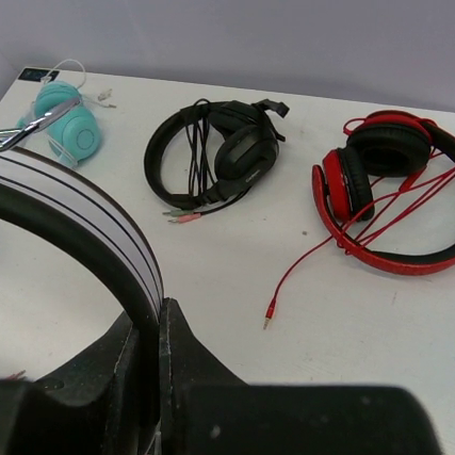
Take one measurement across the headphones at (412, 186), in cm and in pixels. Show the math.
True span ~ 17.4 cm
Endpoints: (357, 257), (451, 136)
Span in the image = sqrt((451 - 357)**2 + (257 - 136)**2) = 153 px
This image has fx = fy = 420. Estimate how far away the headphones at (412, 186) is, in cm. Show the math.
Distance from the camera = focal length * true span / span in the image = 420 * 17.4 / 153 = 47.8 cm
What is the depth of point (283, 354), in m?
0.470
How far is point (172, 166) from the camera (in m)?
0.641
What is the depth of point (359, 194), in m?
0.441
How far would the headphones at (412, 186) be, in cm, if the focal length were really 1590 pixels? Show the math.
Distance from the camera = focal length * true span / span in the image = 1590 * 17.4 / 153 = 180.8 cm
